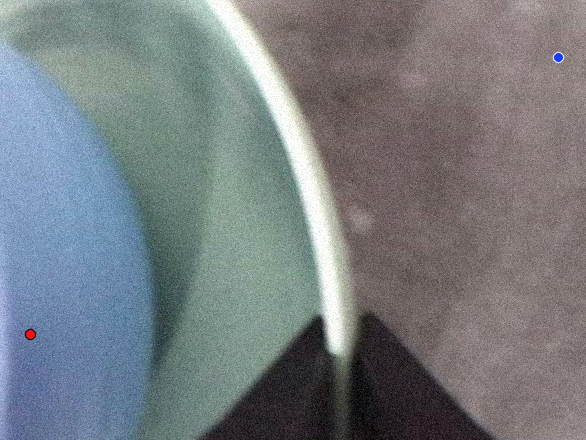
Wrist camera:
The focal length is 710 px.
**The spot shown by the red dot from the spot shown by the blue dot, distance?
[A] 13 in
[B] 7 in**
B

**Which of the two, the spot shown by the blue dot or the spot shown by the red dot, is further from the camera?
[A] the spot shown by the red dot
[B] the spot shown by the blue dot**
B

